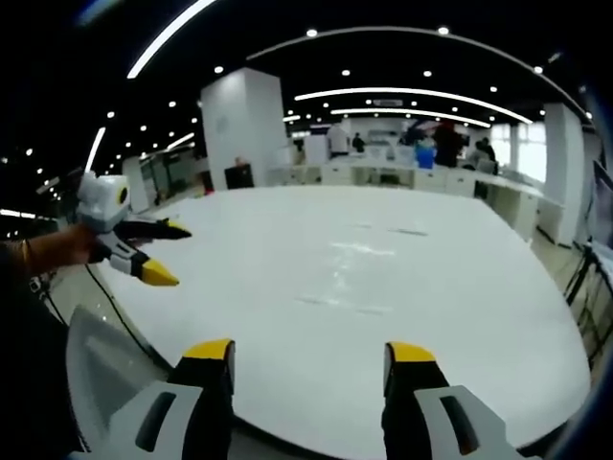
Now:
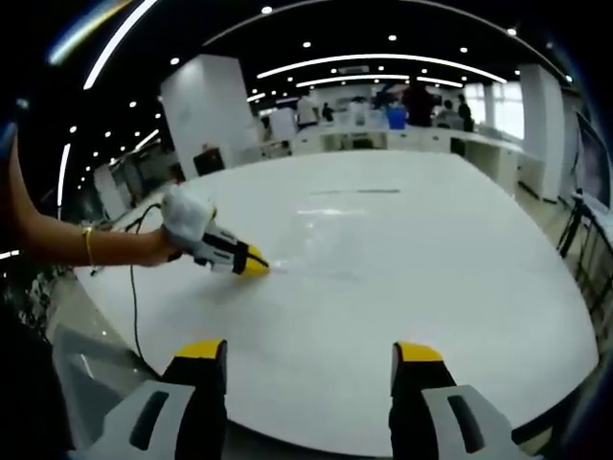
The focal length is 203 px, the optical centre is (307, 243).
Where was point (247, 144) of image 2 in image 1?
[279, 164]
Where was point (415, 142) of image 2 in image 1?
[441, 182]
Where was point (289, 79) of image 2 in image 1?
[325, 104]
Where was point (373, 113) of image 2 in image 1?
[403, 150]
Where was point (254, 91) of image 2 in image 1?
[290, 112]
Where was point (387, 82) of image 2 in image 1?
[418, 118]
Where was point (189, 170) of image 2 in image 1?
[218, 180]
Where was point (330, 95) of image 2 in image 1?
[363, 126]
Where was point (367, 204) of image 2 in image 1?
[390, 243]
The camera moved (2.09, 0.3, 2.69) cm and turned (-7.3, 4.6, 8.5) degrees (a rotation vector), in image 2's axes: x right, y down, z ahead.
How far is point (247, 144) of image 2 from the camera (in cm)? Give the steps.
Same point in image 1: (279, 164)
Lens distortion: too large to triangulate
Depth ≈ 241.3 cm
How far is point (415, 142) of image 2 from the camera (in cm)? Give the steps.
Same point in image 1: (441, 182)
Lens distortion: too large to triangulate
Depth ≈ 185.3 cm
